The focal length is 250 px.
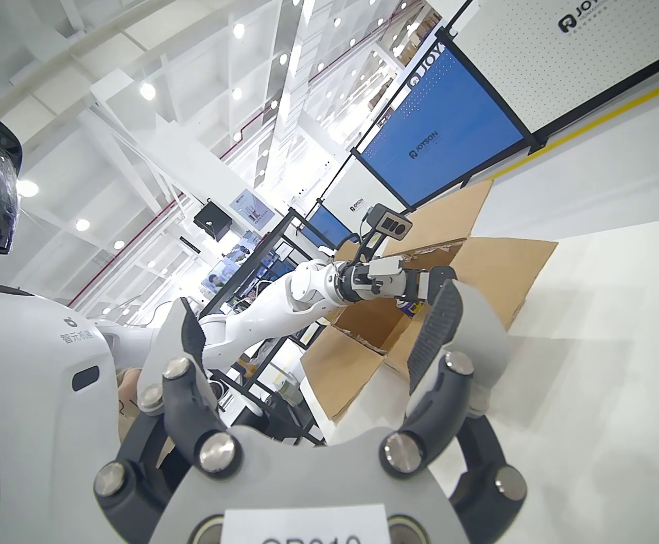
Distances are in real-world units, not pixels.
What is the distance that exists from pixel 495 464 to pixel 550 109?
258.7 cm

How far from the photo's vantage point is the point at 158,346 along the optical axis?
0.291ft

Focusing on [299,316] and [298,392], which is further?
[298,392]

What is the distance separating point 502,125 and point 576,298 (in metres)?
2.34

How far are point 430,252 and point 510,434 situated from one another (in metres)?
0.32

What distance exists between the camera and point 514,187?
185.9cm

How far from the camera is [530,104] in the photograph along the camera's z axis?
1.70 metres

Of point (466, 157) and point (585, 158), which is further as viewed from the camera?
point (466, 157)

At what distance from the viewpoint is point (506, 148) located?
6.825 feet

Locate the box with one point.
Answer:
(515, 278)

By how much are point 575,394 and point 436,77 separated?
2.56 meters

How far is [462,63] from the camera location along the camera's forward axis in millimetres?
1759

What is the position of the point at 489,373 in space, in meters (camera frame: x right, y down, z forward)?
(0.052, 0.032, 0.076)

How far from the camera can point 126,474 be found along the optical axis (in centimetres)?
6.1

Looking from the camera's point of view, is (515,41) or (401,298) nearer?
(401,298)

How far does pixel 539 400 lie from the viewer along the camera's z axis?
0.30 m

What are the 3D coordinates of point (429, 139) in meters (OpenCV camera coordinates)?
(1.093, -1.384, 2.486)

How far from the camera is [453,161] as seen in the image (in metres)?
2.52
